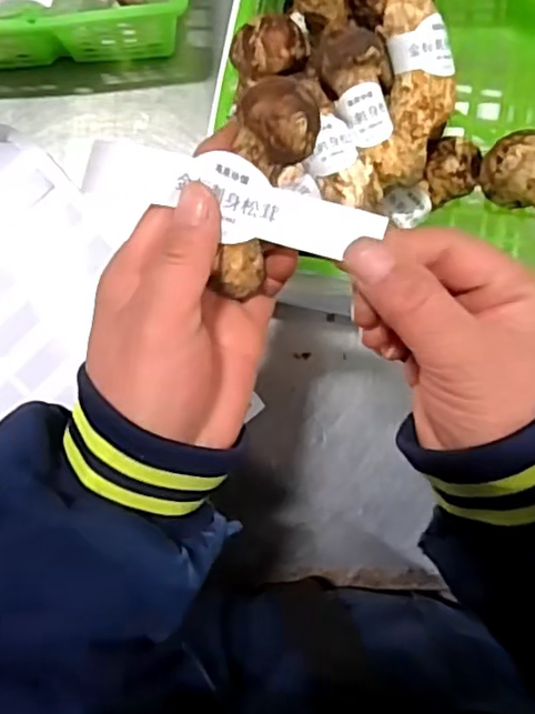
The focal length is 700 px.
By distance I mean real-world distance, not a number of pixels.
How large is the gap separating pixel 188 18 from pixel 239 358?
0.392m

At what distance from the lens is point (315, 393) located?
1.850ft

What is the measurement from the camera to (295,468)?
0.561 m

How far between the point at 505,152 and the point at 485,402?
0.757 ft

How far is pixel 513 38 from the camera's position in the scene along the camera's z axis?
1.556 ft

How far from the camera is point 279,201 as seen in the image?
10.22 inches

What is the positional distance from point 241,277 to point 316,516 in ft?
1.076

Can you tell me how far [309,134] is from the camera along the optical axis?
248mm

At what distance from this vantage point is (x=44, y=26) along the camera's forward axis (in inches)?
17.83

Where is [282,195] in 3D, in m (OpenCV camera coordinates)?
(0.004, -0.061, 0.259)

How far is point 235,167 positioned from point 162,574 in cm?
15.0

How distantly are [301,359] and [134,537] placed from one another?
1.077 feet

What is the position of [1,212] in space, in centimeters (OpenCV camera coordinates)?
(-21.3, -11.5, 52.6)

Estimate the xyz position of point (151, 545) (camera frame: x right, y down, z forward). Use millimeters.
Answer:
(-43, 66, 248)

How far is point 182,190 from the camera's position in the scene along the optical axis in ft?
0.857

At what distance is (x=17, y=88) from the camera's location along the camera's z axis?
552mm

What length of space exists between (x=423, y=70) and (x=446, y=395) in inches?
8.95

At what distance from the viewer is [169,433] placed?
0.817 feet
